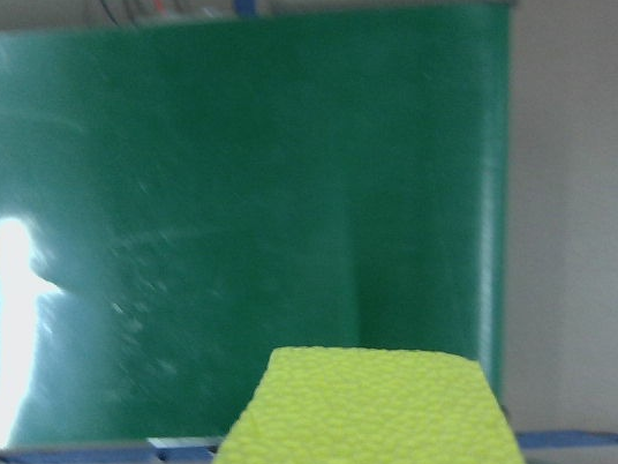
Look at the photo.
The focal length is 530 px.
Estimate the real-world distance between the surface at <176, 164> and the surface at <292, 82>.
About 4.8 cm apart.
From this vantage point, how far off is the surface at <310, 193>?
It's about 18.7 cm away.
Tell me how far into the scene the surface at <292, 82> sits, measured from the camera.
It's 17.9 cm away.
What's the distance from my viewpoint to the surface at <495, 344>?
Close to 19.5 cm.
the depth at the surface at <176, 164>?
18.6 cm or so.
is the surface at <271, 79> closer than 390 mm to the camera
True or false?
true
